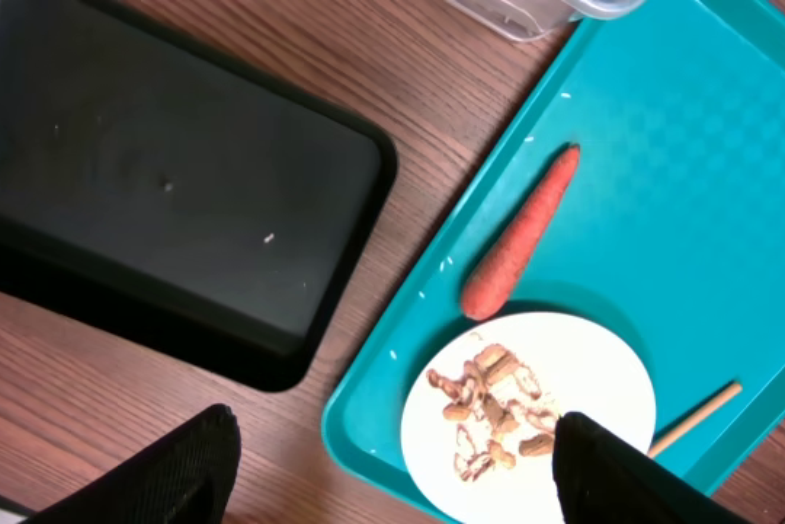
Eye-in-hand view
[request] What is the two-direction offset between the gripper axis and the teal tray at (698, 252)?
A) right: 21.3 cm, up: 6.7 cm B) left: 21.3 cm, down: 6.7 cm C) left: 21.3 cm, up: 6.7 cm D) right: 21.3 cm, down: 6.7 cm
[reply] D
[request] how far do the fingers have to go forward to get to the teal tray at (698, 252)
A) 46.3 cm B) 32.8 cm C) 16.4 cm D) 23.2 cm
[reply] D
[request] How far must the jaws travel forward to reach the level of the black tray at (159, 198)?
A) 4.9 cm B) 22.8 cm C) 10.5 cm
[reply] B
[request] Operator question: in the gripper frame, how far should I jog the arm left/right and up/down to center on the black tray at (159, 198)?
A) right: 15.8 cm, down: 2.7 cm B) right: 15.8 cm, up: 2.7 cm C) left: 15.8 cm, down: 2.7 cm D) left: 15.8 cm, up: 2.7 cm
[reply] C
